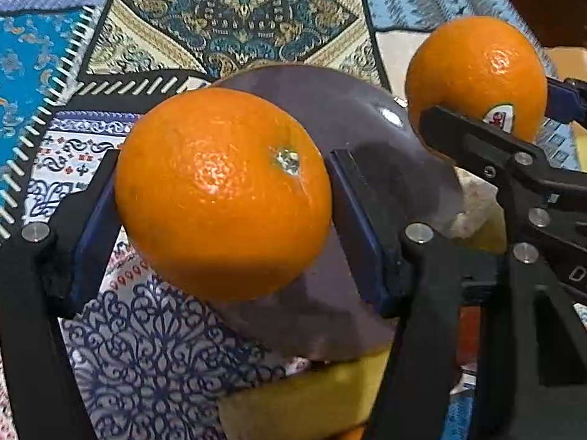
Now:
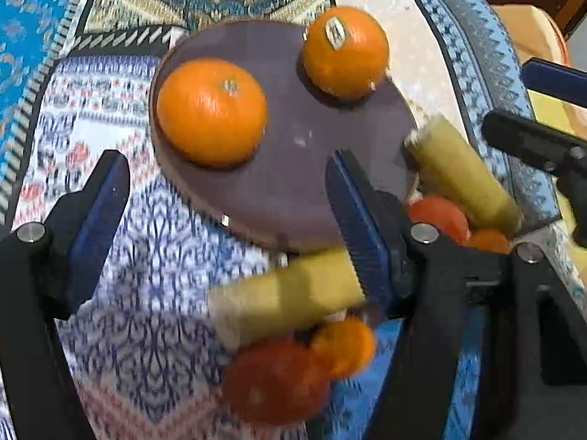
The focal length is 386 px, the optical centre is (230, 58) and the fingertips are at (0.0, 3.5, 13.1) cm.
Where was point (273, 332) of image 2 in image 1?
out of view
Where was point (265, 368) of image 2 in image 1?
out of view
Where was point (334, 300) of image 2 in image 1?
[358, 409]
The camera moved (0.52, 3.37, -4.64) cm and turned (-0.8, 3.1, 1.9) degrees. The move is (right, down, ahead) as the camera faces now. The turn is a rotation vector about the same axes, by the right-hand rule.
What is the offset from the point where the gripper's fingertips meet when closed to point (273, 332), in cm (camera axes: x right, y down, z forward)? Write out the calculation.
Match in image 1: out of view, so can't triangulate
Depth by eye ≈ 14.6 cm
Right of the camera ≈ 2.0 cm
Down from the camera ≈ 12.8 cm
Offset = (right, down, depth) − fingertips = (2.0, 12.8, 14.6) − (0.0, 3.5, 13.1) = (2.0, 9.3, 1.5) cm
Between the fingers? no
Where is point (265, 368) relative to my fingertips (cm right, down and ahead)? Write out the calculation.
Match in image 1: out of view, so can't triangulate
Depth by eye ≈ 12.5 cm
Right of the camera ≈ 1.5 cm
Down from the camera ≈ 13.3 cm
Offset = (right, down, depth) − fingertips = (1.5, 13.3, 12.5) − (0.0, 3.5, 13.1) = (1.5, 9.8, -0.6) cm
Between the fingers? no
